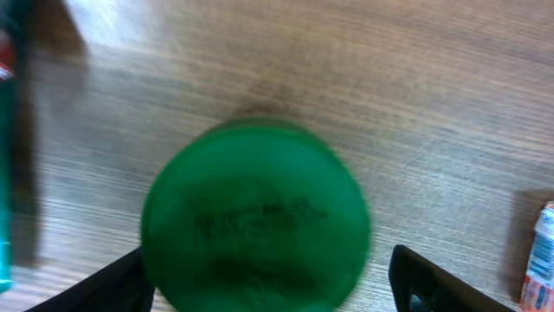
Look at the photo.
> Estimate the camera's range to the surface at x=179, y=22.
145 mm
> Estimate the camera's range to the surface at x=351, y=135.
158 mm
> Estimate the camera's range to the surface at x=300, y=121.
156 mm
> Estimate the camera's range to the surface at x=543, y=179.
166 mm
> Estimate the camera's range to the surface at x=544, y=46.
151 mm
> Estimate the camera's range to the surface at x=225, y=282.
76 mm
